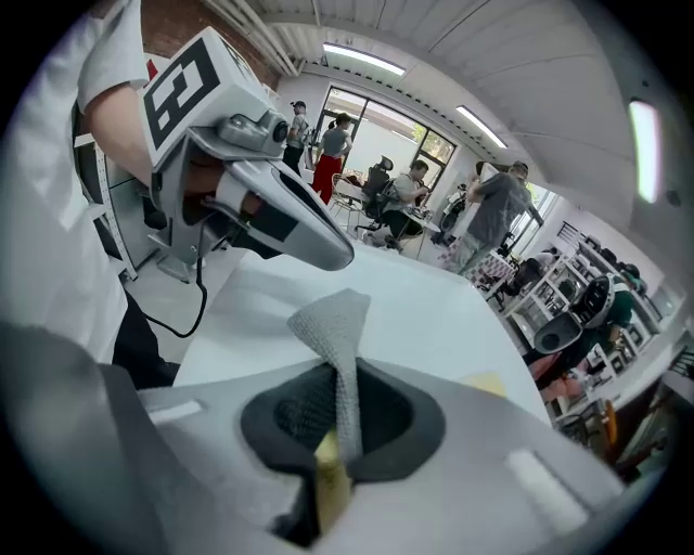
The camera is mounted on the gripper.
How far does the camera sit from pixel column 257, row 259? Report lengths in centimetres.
25.1 centimetres or so.
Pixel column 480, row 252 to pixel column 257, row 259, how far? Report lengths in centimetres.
Roughly 186.7 centimetres in a straight line.
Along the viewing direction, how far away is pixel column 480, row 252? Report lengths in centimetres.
Somewhere near 136.3 centimetres.
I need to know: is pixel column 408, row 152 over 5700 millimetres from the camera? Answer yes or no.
No
